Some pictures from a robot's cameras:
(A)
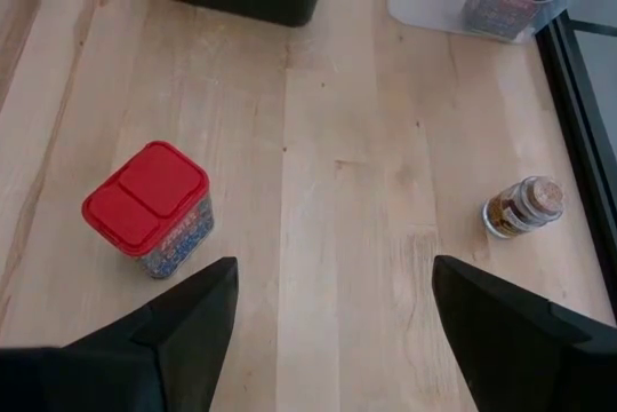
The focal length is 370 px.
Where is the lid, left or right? Left.
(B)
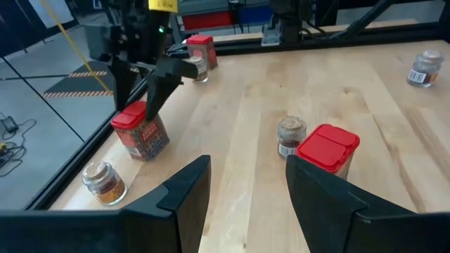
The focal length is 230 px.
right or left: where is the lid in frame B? Right.
